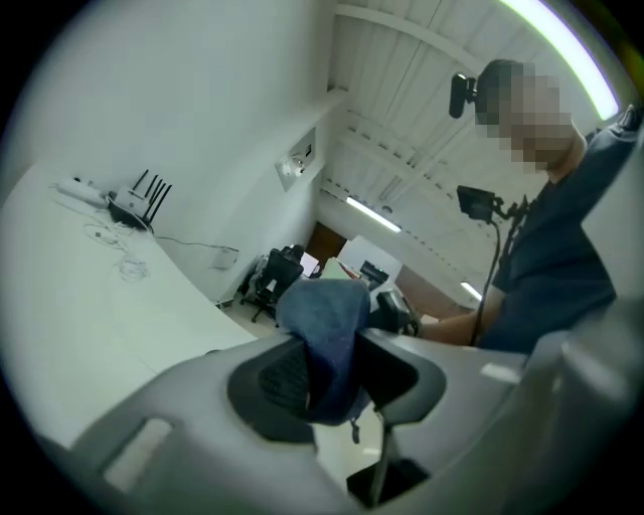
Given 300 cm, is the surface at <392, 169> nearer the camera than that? yes
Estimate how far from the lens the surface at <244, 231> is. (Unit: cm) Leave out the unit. 128
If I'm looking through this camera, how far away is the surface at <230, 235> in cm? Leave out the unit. 114
